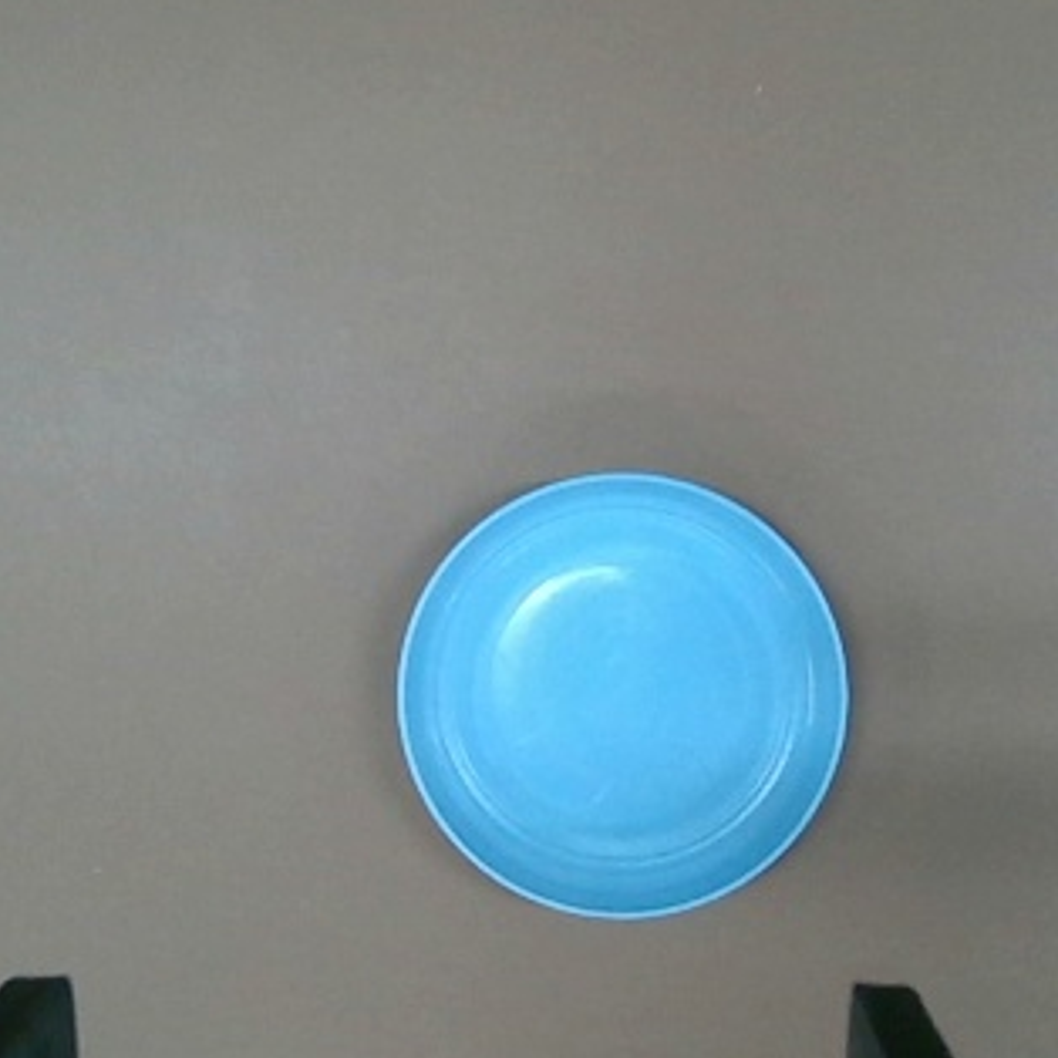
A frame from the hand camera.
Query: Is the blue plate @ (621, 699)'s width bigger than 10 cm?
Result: Yep.
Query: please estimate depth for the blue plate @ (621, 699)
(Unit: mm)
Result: 601 mm.
